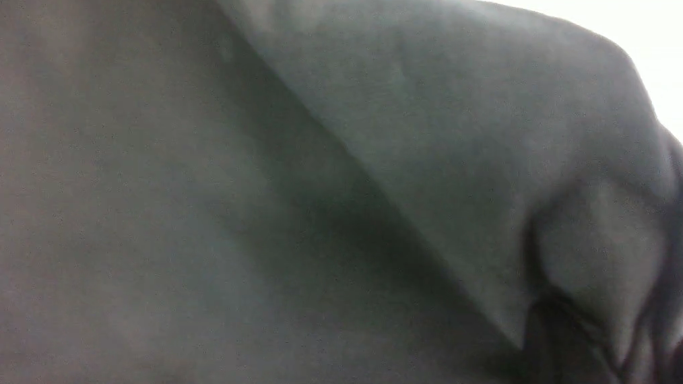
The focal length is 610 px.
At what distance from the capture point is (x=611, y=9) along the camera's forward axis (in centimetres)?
17.9

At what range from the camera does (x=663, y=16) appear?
0.583 ft

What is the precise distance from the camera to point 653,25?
0.585 feet

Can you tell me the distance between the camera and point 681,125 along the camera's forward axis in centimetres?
18.3
